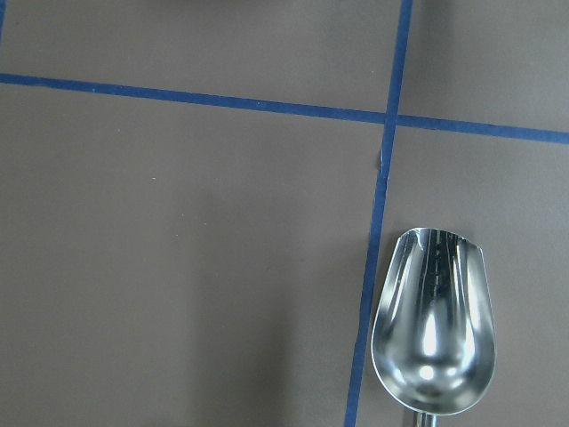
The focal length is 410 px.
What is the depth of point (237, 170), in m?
0.386
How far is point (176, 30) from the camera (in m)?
0.395
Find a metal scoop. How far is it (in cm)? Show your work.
Pixel: (432, 334)
Endpoints: (372, 327), (493, 327)
Span in pixels = 493 - 372 = 121 px
Physical span ~ 10.0 cm
Depth = focal length * physical span / span in pixels = 410 * 10.0 / 121 = 33.9 cm
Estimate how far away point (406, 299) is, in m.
0.353
